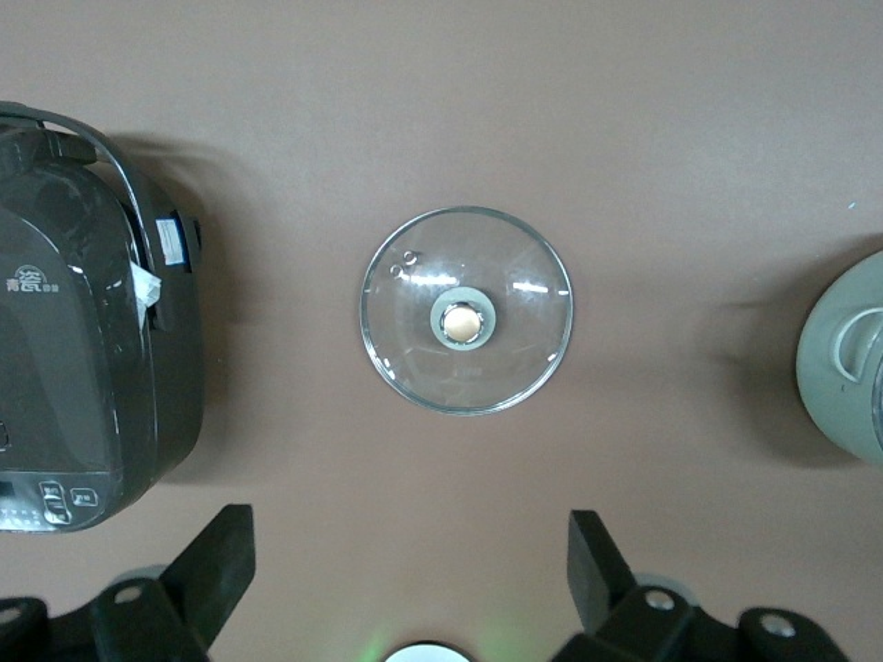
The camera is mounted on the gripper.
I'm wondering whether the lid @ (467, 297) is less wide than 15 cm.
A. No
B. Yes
A. No
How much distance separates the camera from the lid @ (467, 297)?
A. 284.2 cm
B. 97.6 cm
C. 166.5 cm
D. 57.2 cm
D. 57.2 cm
